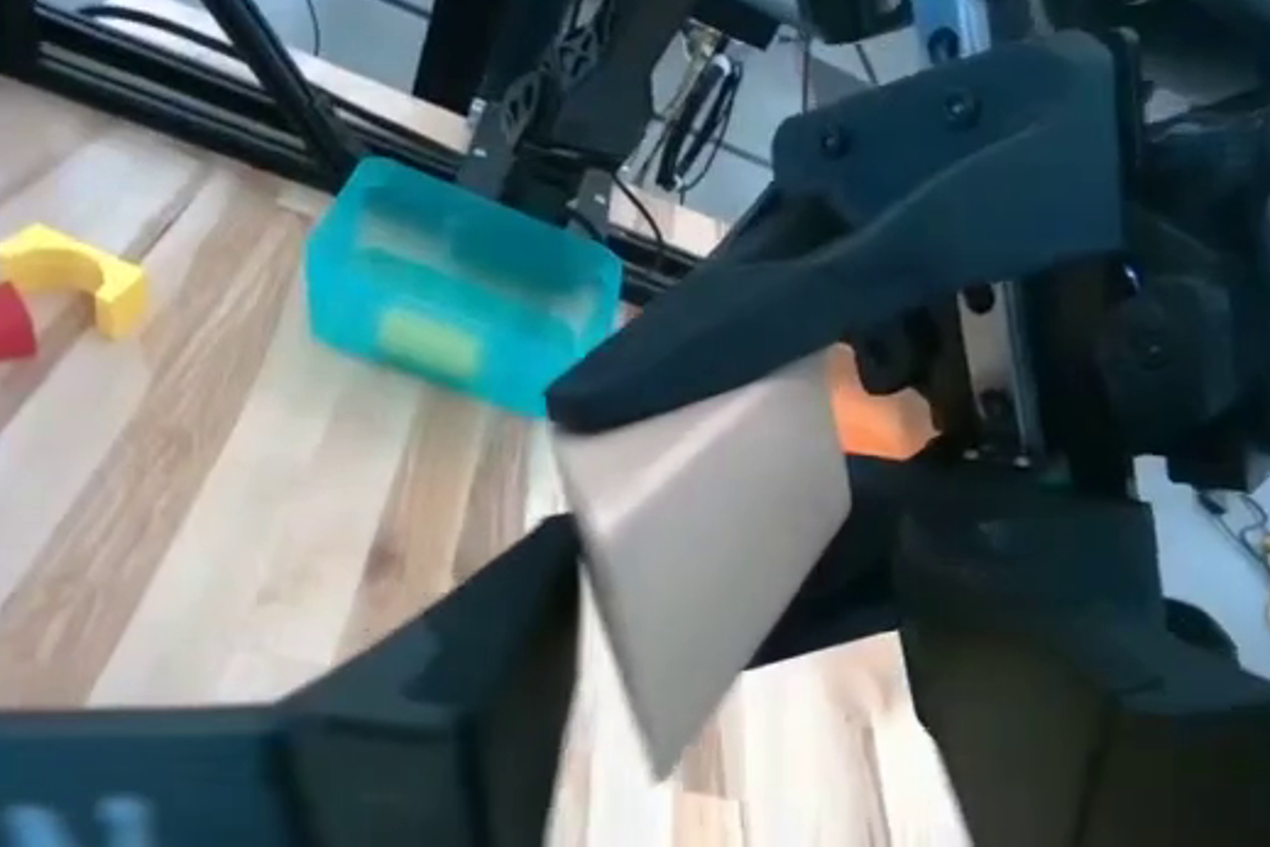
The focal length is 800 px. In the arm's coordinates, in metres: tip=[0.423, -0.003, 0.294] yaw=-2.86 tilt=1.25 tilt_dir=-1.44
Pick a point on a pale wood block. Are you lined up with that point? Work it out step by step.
Pale wood block: pixel (705, 554)
Spot straight below the gripper: (730, 547)
Gap right in the image: about -0.008 m
Gap up in the image: about -0.008 m
Image right, in the arm's axes = (cos(yaw), sin(yaw)) = (cos(-2.86), sin(-2.86)) = (-0.961, -0.278)
Image up, in the arm's axes = (-sin(yaw), cos(yaw)) = (0.278, -0.961)
Move = gap right * image right + gap up * image up = -0.008 * (-0.961, -0.278) + (-0.008) * (0.278, -0.961) = (0.005, 0.010) m
Goal = tip + move = (0.423, -0.003) + (0.005, 0.010) = (0.428, 0.007) m
Distance to move = sqrt(0.005^2 + 0.010^2) = 0.011 m
Lined up (within 0.02 m)? 0.011 < 0.02, so yes
